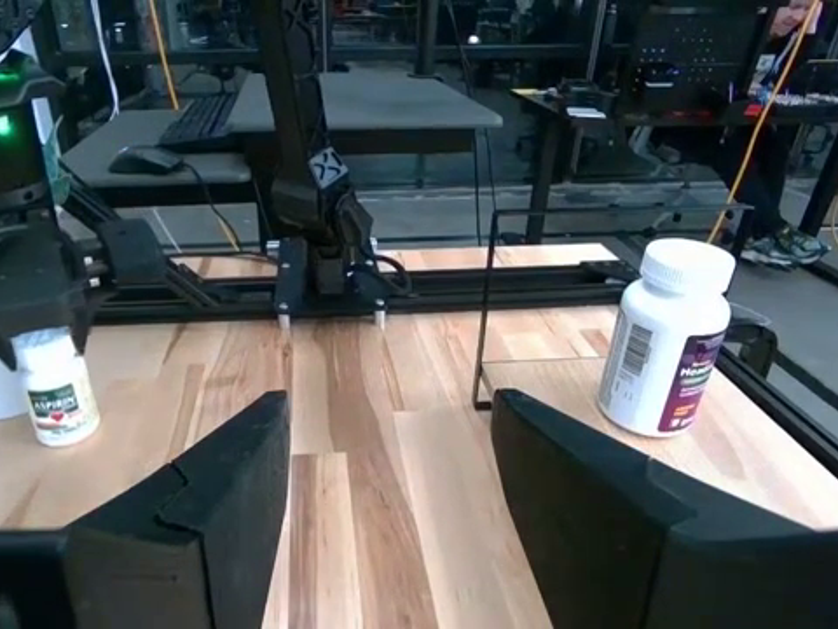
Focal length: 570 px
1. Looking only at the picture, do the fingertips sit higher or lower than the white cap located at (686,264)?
Lower.
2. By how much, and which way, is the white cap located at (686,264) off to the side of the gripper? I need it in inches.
Right: 8.0 in.
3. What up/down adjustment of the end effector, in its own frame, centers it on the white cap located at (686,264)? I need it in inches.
Down: 1.5 in.
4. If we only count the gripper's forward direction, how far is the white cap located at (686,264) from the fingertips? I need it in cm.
About 24.7 cm.
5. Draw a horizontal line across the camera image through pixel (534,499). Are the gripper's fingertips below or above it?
Above.
